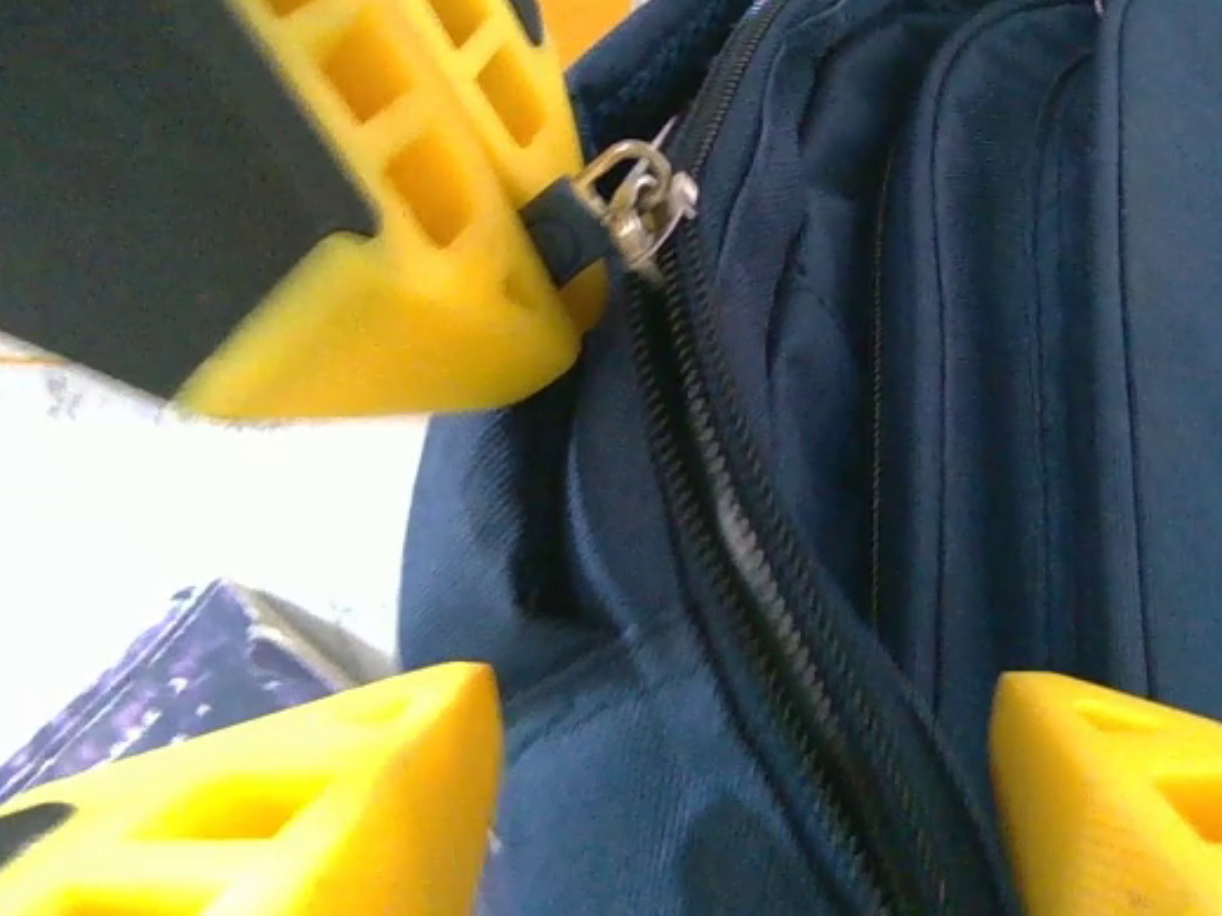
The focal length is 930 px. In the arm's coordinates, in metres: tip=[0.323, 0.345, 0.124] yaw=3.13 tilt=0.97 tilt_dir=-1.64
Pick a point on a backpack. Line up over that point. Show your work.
Backpack: at (775, 521)
Where the gripper would land: (747, 716)
Error right in the picture ≈ 0.002 m
Error up in the picture ≈ 0.017 m
Picture right, in the arm's axes = (cos(yaw), sin(yaw)) = (cos(3.13), sin(3.13)) = (-1.000, 0.012)
Picture up, in the arm's axes = (-sin(yaw), cos(yaw)) = (-0.012, -1.000)
Move = error right × picture right + error up × picture up = 0.002 × (-1.000, 0.012) + 0.017 × (-0.012, -1.000) = (-0.002, -0.017) m
New position = tip + move = (0.323, 0.345) + (-0.002, -0.017) = (0.321, 0.328) m
Length of the move = √((-0.002)² + (-0.017)²) = 0.017 m
Lined up to begin with (within 0.02 m)? 0.017 < 0.02, so yes
